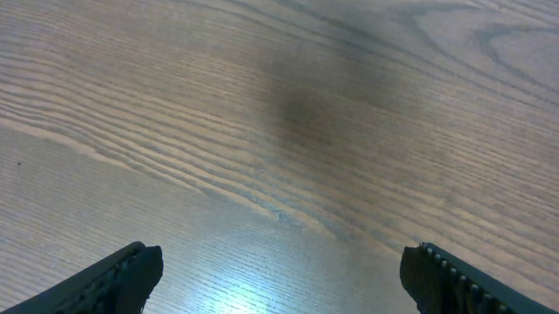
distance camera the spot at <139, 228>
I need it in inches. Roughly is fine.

11 in.

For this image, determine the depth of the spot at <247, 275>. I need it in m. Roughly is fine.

0.28 m.

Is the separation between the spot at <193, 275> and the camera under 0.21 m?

No.

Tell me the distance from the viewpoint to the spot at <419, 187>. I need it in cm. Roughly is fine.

29 cm.

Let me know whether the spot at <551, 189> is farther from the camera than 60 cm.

No.

